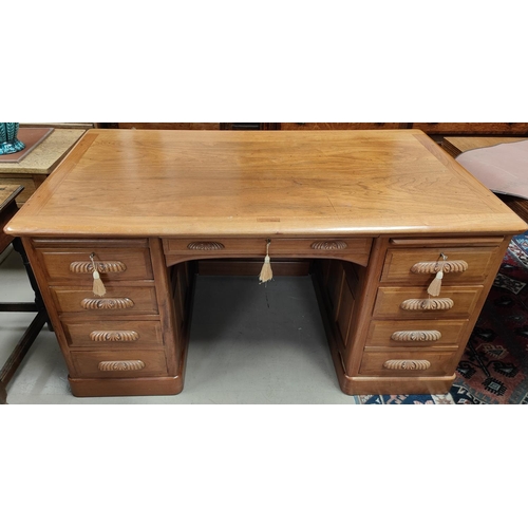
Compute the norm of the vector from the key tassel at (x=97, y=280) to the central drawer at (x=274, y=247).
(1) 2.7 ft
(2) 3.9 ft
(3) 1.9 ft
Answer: (3) 1.9 ft
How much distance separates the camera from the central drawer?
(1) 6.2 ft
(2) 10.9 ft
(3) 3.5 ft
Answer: (1) 6.2 ft
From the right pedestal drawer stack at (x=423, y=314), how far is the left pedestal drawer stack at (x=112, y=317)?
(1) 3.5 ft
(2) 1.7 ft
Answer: (1) 3.5 ft
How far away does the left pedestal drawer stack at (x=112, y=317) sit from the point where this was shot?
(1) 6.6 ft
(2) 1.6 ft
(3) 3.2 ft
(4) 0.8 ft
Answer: (1) 6.6 ft
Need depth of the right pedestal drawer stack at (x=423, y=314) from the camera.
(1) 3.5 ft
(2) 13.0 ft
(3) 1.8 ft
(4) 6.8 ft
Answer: (4) 6.8 ft
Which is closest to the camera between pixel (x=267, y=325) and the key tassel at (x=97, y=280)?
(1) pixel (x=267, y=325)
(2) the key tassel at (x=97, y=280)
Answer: (2) the key tassel at (x=97, y=280)
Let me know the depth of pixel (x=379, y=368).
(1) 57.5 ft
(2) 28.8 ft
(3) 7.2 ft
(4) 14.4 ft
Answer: (3) 7.2 ft
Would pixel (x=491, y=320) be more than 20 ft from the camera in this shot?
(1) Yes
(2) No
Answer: (2) No
